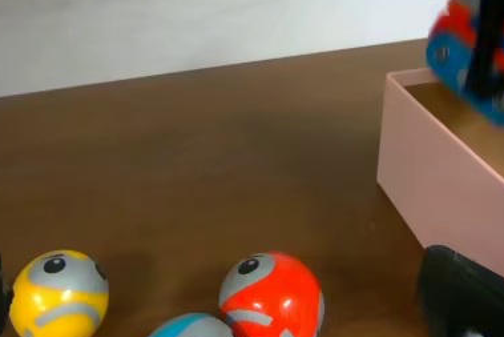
As a shutter curtain closes across the frame starting from the left, which is hidden last, the orange-red ball near column 270, row 297 or the blue ball near column 193, row 336?
the orange-red ball

Which side of the orange-red ball near column 270, row 297, right or left from the camera's view, can a gripper come in from sideways with no risk of bumping the blue ball near column 193, row 336?
right

